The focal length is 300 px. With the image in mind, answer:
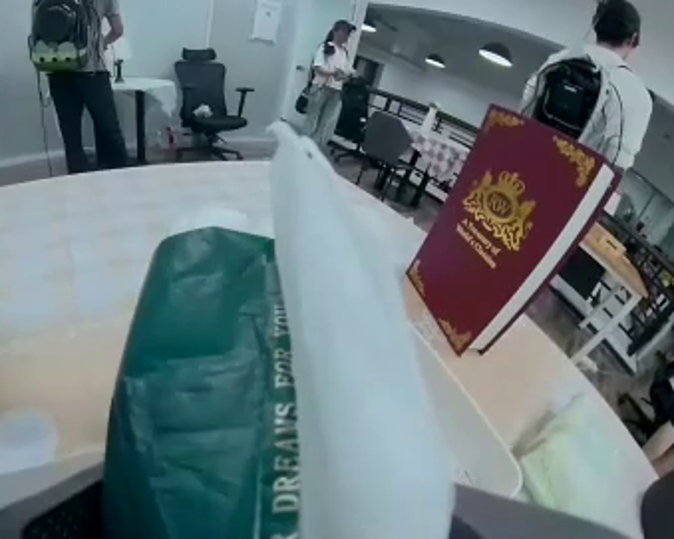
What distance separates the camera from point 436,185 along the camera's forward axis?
12.607 ft

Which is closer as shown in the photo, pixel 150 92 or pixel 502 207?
pixel 502 207

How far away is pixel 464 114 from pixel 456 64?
72.4 centimetres

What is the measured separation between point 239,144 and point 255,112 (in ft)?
1.66

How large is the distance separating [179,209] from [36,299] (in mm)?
264

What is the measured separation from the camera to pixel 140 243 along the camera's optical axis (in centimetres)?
33.8

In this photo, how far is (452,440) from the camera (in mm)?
260

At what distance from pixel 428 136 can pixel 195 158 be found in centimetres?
219.5

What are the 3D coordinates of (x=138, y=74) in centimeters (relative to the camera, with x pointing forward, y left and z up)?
(223.0, 171.2, 196.1)

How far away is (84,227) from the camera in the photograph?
0.32 meters

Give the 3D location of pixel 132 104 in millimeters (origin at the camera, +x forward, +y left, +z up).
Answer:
(2144, 1697, 1576)

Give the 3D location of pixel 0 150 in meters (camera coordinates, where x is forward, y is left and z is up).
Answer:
(1.624, 2.979, 1.322)

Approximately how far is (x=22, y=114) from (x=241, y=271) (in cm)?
346.2

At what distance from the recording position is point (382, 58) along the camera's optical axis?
4.40 meters

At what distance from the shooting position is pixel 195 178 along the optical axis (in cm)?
54.7

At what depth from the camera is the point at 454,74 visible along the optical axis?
4.10m

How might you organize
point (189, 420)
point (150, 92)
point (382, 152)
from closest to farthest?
point (189, 420) < point (150, 92) < point (382, 152)

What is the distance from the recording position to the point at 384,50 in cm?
431.9

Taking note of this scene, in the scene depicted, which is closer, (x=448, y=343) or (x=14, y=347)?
(x=14, y=347)

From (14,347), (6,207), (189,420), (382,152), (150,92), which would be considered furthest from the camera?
(382,152)

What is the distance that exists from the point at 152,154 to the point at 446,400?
3.19 metres

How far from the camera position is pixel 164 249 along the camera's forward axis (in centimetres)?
9.3

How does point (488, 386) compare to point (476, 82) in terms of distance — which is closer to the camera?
point (488, 386)
